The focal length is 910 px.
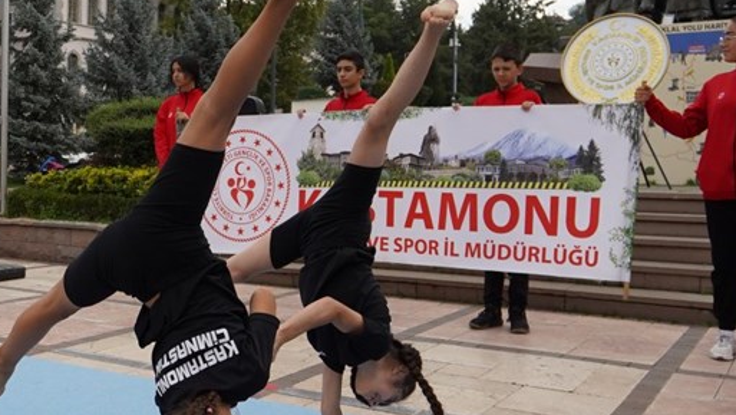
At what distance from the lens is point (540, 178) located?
775 centimetres

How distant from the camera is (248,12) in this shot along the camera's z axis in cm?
4189

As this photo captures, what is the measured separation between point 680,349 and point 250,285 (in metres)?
4.16

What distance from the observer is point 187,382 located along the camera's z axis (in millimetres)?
2514

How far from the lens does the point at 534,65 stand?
58.0 feet

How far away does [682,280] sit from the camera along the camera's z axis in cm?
841

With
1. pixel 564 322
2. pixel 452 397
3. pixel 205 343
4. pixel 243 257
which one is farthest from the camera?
pixel 564 322

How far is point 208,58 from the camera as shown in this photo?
35.4 meters

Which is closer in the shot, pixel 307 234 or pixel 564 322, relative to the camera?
pixel 307 234

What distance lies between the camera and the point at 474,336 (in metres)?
7.09

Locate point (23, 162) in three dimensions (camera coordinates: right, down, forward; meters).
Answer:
(-12.23, -1.58, 30.72)

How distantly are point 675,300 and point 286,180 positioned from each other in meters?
3.59

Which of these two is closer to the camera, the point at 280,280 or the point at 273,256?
the point at 273,256

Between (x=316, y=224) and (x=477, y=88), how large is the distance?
51750mm

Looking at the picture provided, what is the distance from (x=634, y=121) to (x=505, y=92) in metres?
1.02

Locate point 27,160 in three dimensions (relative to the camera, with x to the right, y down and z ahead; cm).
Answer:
(-1198, -166, 3048)

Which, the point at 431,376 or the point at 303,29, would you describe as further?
the point at 303,29

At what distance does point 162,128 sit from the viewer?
864 centimetres

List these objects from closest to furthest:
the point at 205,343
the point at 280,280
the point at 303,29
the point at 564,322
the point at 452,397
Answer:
the point at 205,343 < the point at 452,397 < the point at 564,322 < the point at 280,280 < the point at 303,29

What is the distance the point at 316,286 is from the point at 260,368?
0.92 metres

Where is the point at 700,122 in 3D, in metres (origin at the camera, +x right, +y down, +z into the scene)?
(2.24, -0.58, 6.66)

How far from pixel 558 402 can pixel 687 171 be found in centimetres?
932

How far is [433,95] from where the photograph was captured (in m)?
48.6
